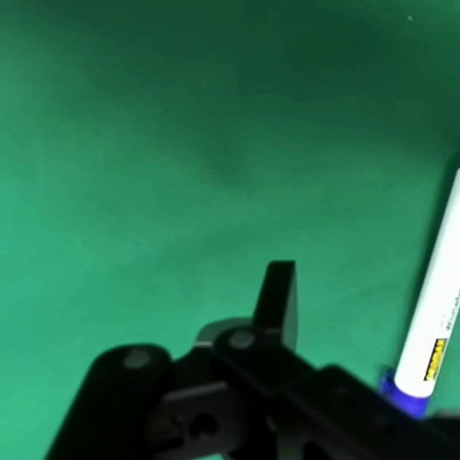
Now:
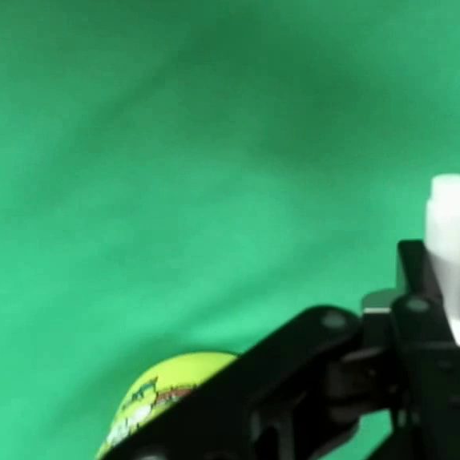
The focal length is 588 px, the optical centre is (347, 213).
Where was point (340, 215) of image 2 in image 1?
hidden
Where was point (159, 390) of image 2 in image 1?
out of view
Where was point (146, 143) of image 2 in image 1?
[160, 307]
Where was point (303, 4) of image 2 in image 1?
[348, 216]
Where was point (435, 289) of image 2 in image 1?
on the gripper
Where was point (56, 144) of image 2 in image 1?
[72, 289]
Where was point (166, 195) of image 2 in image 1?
hidden
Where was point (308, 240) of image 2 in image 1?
hidden
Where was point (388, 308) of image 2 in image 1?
on the gripper
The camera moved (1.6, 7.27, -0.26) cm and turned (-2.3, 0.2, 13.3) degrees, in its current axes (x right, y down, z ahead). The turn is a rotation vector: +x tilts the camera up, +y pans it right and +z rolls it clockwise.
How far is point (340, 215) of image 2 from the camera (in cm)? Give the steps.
Same point in image 1: hidden, so can't triangulate
Estimated depth ~ 25.5 cm
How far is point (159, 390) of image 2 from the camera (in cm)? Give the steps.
Same point in image 1: out of view, so can't triangulate
Estimated depth ~ 24.4 cm
